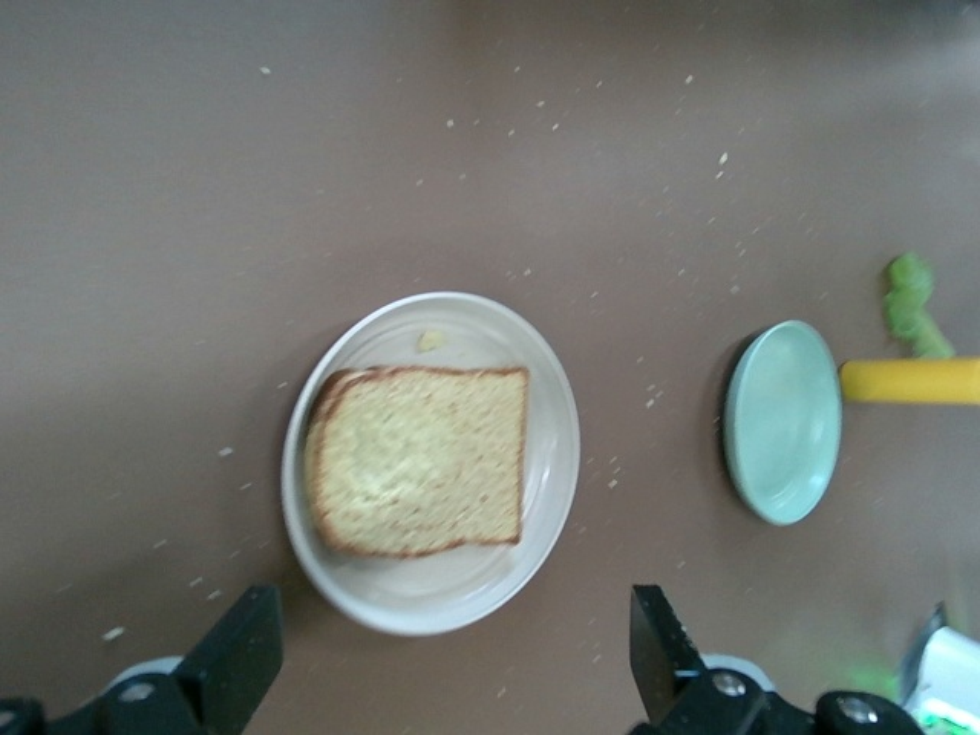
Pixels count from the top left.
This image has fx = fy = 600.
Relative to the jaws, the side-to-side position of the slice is 3.7 cm to the left.
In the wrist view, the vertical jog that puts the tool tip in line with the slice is 0.4 cm up.
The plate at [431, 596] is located 21.2 cm from the end effector's fingertips.
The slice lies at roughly 34.3 cm from the camera.
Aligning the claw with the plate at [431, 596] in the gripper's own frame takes 2.9 cm to the left and 9.0 cm down.
